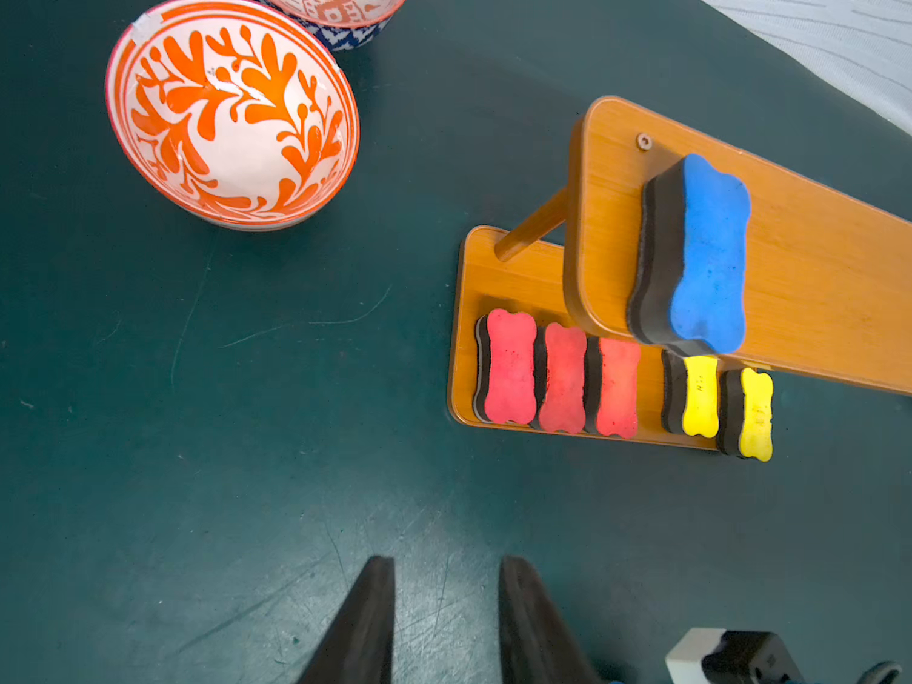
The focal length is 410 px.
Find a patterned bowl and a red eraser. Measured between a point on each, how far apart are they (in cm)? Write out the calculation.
Patterned bowl: pixel (231, 97), depth ≈ 23.5 cm
Red eraser: pixel (505, 331), depth ≈ 27.2 cm
Gap across the image ≈ 20.6 cm
Depth gap = 27.2 - 23.5 = 3.7 cm
Distance = √(gap across the image² + depth gap²) = √(20.6² + 3.7²) = 20.9 cm
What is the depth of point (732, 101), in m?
0.425
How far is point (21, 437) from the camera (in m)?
0.204
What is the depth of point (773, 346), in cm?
18.7
